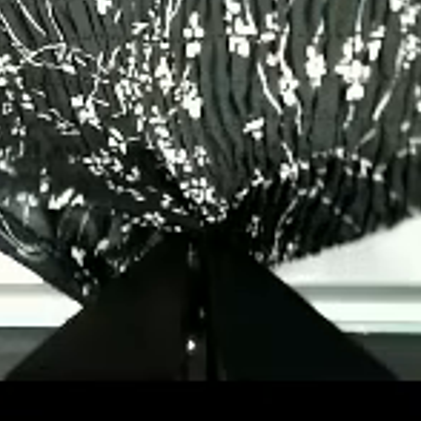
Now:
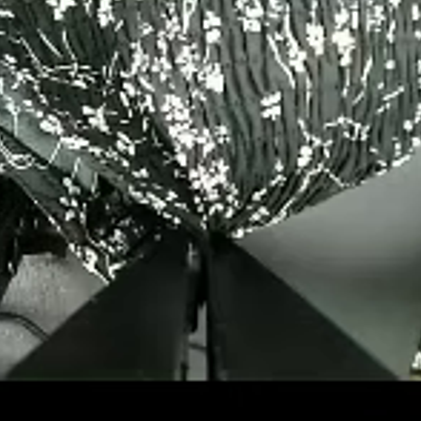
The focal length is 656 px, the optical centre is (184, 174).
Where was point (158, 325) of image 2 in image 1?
on the gripper
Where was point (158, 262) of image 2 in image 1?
on the gripper
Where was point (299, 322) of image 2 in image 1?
on the gripper
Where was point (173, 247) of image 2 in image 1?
on the gripper
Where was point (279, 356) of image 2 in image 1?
on the gripper
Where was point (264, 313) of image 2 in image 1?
on the gripper
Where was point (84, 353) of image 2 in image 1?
on the gripper
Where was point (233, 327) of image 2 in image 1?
on the gripper
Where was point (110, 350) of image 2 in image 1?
on the gripper
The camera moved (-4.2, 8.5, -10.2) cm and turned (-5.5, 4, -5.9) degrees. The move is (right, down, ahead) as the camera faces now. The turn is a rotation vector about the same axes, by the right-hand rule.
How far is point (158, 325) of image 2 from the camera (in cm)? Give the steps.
Same point in image 1: it moves with the camera, so can't triangulate
Depth ≈ 10.8 cm
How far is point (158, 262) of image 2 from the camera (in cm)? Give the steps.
Same point in image 1: it moves with the camera, so can't triangulate
Depth ≈ 13.4 cm
